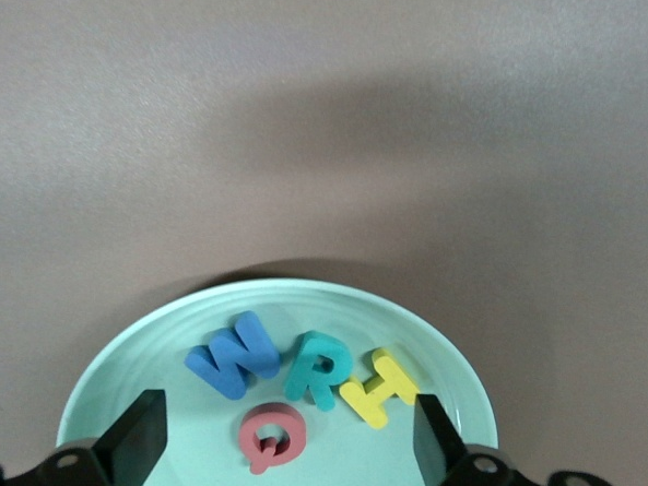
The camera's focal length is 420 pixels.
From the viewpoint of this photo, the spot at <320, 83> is 0.171 meters away.
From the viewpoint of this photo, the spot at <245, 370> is 0.197 meters away.
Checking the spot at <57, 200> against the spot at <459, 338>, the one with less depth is the spot at <57, 200>.
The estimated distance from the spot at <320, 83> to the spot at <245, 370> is 0.132 meters.
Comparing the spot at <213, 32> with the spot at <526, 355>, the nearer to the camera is the spot at <213, 32>.
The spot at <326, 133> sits 0.176 meters from the camera.
